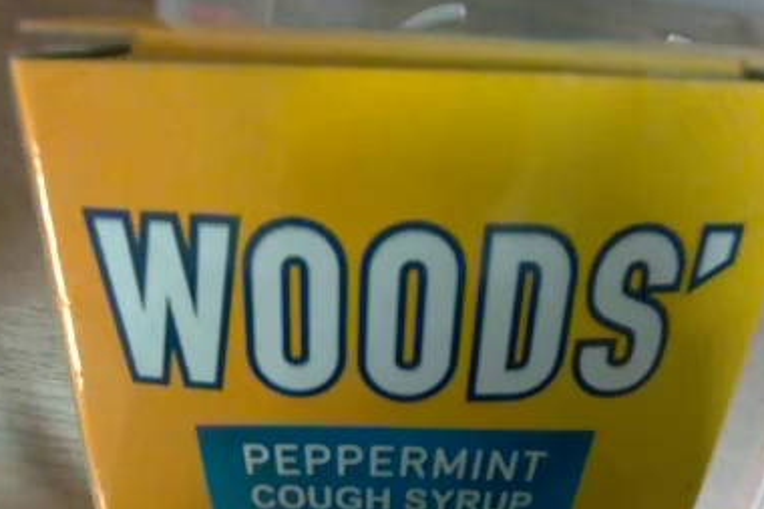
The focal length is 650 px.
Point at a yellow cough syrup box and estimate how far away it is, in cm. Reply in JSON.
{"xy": [417, 363], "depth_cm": 5.2}
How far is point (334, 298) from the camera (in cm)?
5.0
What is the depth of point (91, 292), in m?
0.05
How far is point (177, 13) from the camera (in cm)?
20.9
